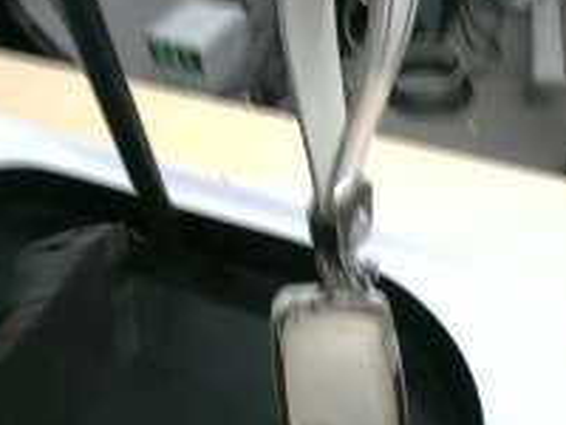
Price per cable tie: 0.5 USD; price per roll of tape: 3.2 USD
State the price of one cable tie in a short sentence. One cable tie costs 0.5 USD.
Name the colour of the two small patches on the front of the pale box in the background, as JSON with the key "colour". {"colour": "green"}
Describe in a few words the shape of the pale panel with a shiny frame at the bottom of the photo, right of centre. Roughly rectangular, with rounded corners
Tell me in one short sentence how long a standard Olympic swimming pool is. A standard Olympic swimming pool is 50 metres long.
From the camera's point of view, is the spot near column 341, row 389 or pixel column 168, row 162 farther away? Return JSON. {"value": "pixel column 168, row 162"}
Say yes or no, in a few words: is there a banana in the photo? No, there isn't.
